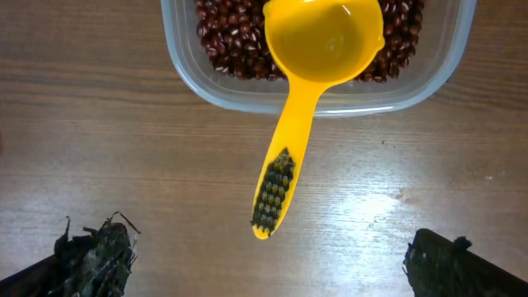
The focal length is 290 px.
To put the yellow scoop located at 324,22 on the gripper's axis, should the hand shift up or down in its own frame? up
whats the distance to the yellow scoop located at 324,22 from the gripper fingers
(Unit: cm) 12.2 centimetres
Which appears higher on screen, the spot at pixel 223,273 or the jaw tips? the jaw tips
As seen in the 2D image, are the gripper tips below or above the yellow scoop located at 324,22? below
